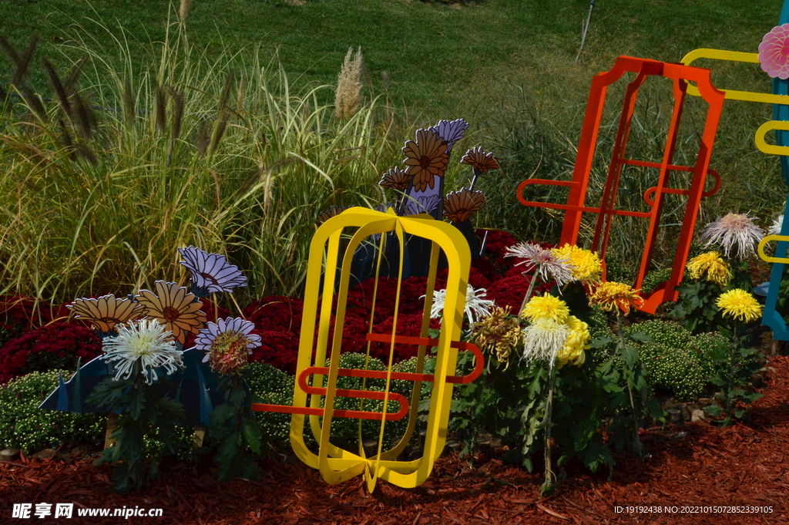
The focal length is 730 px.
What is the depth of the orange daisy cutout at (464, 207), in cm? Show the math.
Opposite edges: (442, 201), (485, 201)
Real span ≈ 24.1 cm
Span in pixels = 485 - 442 = 43 px
Distance = focal length · real span / span in pixels = 730 · 24.1 / 43 = 409.1 cm
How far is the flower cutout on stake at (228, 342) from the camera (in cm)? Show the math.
Opposite edges: (195, 342), (261, 342)
Real span ≈ 20.3 cm
Span in pixels = 261 - 195 = 66 px
Distance = focal length · real span / span in pixels = 730 · 20.3 / 66 = 224.5 cm
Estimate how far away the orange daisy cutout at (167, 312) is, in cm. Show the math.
Opposite edges: (142, 289), (197, 333)
Real span ≈ 23.3 cm
Span in pixels = √((197 - 142)² + (333 - 289)²) = 70 px
Distance = focal length · real span / span in pixels = 730 · 23.3 / 70 = 243.0 cm
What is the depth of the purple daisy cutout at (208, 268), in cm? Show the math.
Opposite edges: (178, 248), (245, 285)
Real span ≈ 25.8 cm
Span in pixels = √((245 - 178)² + (285 - 248)²) = 77 px
Distance = focal length · real span / span in pixels = 730 · 25.8 / 77 = 244.6 cm
